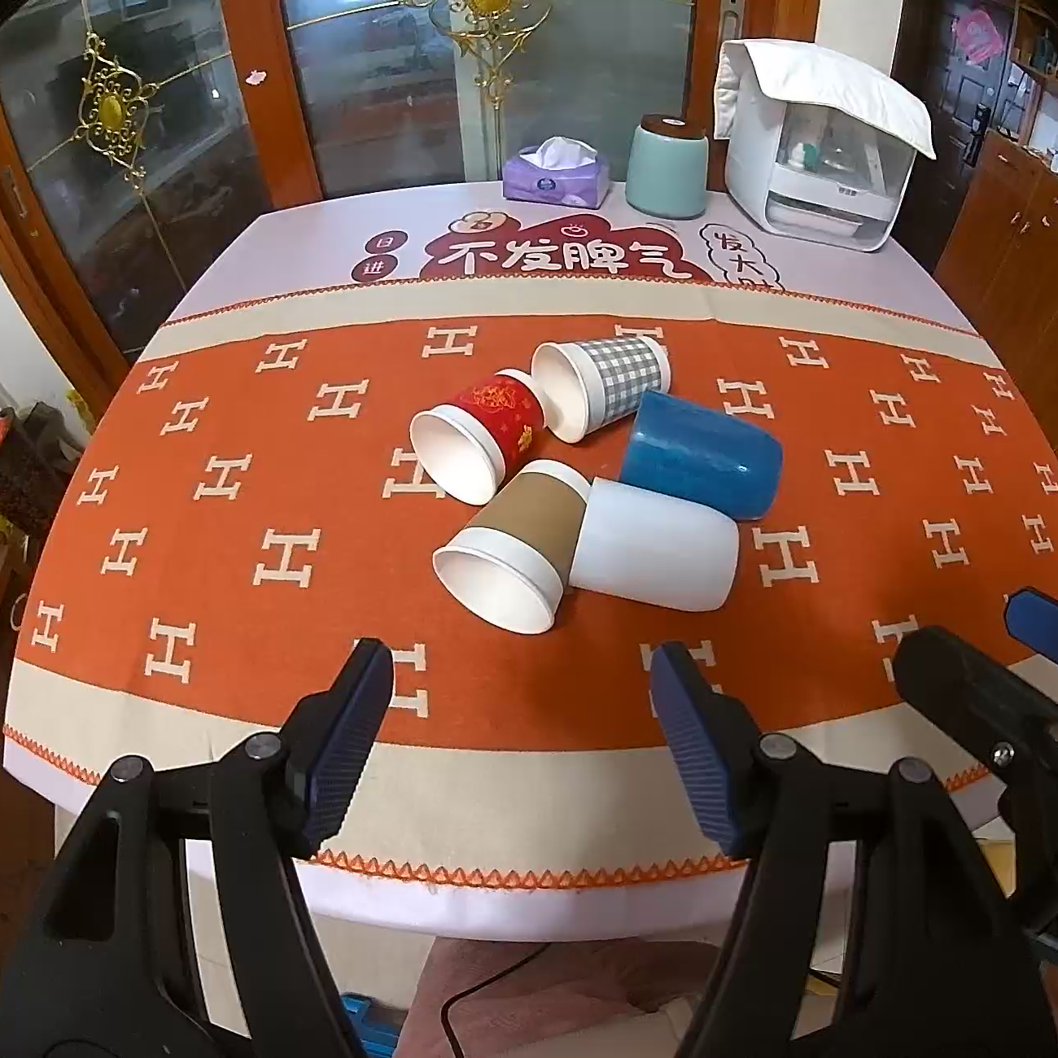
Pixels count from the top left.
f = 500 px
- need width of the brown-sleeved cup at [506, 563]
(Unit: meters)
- Looks like 0.062 m.
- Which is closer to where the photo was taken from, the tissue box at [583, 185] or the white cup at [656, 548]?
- The white cup is closer.
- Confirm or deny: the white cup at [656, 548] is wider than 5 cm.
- Yes
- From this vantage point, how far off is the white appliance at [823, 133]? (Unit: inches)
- 17.3 in or so.
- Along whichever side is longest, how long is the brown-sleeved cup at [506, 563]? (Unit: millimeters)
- Estimated 96 mm.
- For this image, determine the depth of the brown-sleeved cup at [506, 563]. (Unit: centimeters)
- Depth: 24.7 cm.
